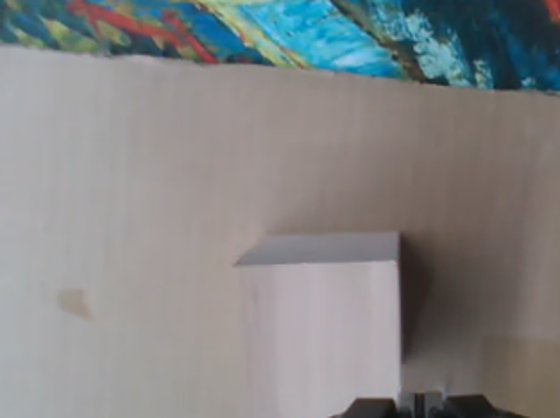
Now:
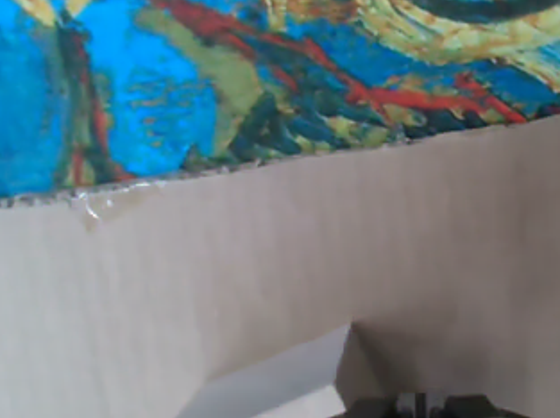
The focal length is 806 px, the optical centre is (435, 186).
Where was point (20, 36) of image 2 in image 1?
out of view
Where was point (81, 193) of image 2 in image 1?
out of view
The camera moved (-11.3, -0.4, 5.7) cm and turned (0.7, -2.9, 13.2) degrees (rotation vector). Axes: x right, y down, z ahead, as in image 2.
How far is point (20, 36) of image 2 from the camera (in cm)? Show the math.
In image 1: out of view, so can't triangulate
Estimated depth ≈ 27.3 cm
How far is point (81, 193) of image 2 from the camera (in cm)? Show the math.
In image 1: out of view, so can't triangulate
Estimated depth ≈ 28.0 cm
